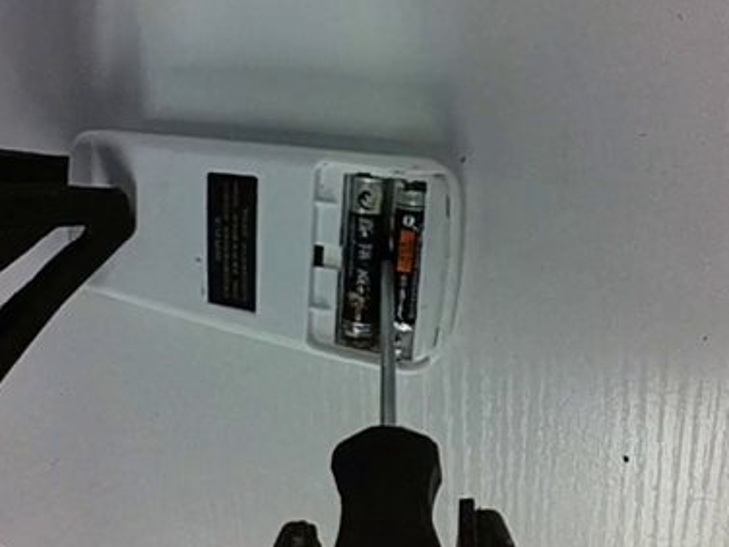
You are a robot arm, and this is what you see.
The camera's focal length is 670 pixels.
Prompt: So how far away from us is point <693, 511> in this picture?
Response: I'd say 0.152 m.

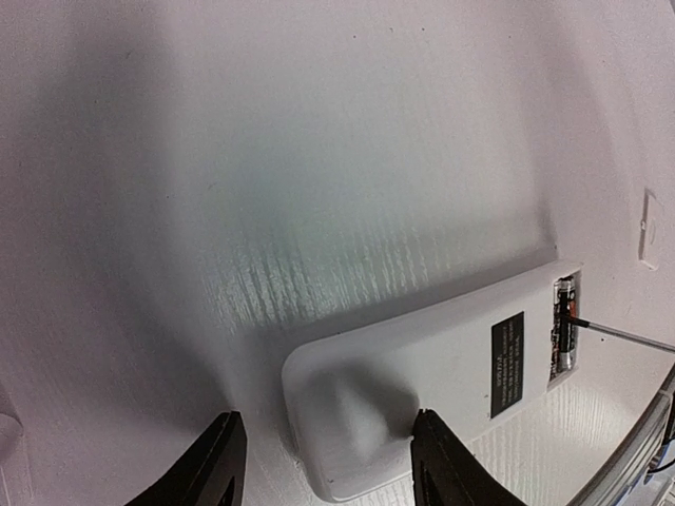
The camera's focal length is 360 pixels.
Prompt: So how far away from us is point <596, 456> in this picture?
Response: I'd say 0.194 m.

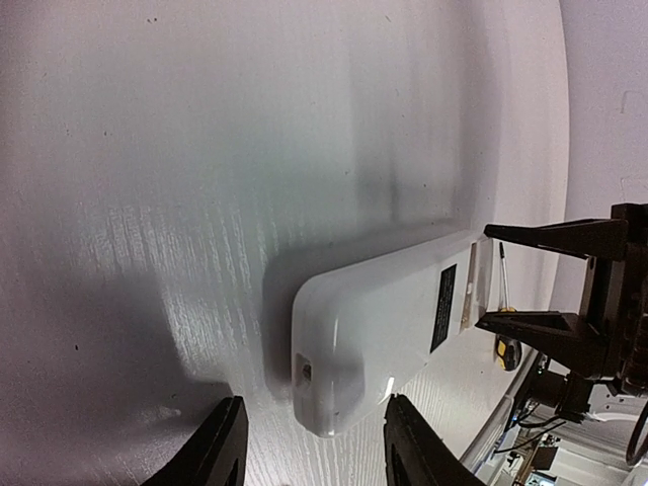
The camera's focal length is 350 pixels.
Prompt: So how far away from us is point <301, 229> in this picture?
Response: I'd say 0.102 m.

